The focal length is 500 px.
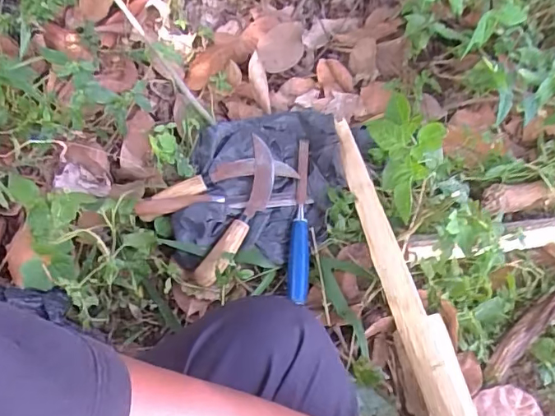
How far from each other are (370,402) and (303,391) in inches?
7.01

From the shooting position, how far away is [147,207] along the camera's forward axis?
606 mm

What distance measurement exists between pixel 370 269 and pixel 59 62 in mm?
435

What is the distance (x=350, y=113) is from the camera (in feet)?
2.289

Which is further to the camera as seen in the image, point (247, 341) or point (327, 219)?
point (327, 219)

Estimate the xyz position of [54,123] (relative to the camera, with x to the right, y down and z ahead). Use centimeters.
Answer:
(-26.7, -10.1, 61.4)

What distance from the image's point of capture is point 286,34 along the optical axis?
0.793 metres

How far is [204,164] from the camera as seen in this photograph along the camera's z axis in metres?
0.638

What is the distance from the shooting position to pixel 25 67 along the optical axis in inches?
25.38

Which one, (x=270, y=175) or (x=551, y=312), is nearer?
(x=551, y=312)

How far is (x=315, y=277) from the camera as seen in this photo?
23.64 inches

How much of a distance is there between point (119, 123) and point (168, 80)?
93mm

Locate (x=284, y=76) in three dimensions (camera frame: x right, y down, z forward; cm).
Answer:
(1.0, -19.6, 75.3)

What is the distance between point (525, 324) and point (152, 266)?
43.2cm

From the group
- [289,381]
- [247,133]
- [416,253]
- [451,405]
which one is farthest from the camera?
[247,133]

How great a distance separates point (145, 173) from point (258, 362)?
0.384m

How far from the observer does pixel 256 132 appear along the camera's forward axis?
661mm

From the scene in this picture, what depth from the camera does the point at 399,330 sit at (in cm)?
52.7

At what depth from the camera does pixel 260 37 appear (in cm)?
77.5

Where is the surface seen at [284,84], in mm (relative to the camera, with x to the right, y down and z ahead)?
(10, -182, 739)

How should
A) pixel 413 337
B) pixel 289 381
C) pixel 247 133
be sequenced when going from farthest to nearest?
1. pixel 247 133
2. pixel 413 337
3. pixel 289 381

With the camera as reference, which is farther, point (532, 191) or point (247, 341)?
point (532, 191)

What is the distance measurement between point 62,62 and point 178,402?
46.4 centimetres
